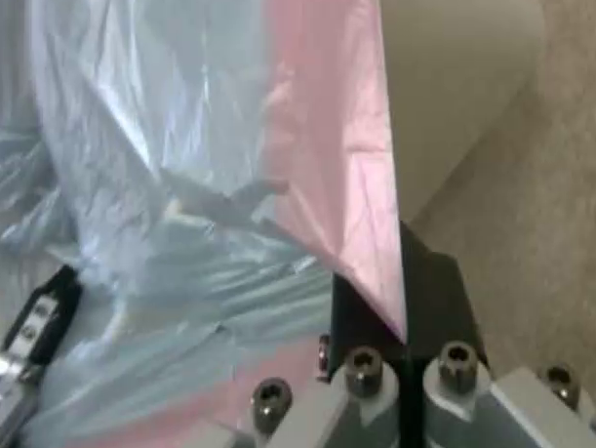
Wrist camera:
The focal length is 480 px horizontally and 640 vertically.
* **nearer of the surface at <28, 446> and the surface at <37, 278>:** the surface at <28, 446>
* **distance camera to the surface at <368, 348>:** 9 centimeters
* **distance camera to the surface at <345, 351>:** 10 centimeters
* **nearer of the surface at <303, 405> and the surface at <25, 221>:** the surface at <303, 405>
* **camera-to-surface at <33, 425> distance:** 25 centimeters
